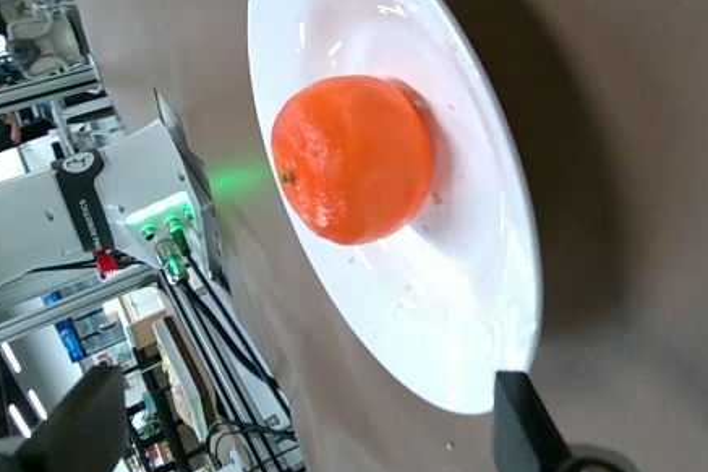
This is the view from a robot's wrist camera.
Prompt: how far should the hand go to the side and up or down to be in front of the orange located at (x=354, y=153)
Roughly is fine.
Response: right: 0 inches, up: 2 inches

Prompt: left or right of the gripper, the white plate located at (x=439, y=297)?
Response: right

Prompt: Report the distance the white plate lies ahead of the fingertips along the gripper's heading. Roughly is fine.
Response: 5 inches

Prompt: Advance the TCP 5 inches along its approach direction: would it remain short of the orange located at (x=354, y=153)?
Response: no

